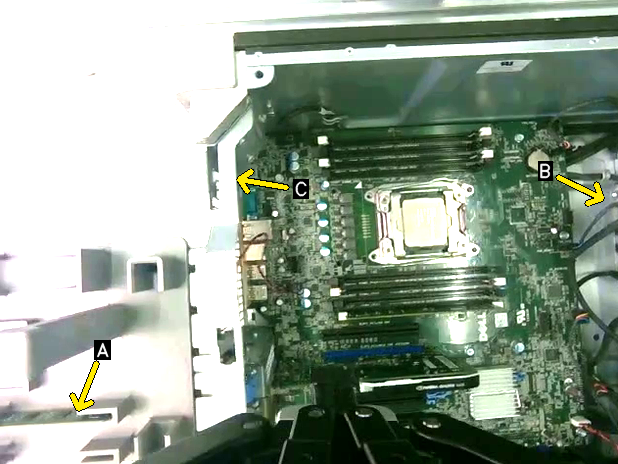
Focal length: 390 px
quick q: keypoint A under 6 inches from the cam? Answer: no
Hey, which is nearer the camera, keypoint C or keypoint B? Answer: For keypoint C versus keypoint B, closer to the camera is keypoint C.
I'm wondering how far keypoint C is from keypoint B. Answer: The distance of keypoint B from keypoint C is about 14.0 inches.
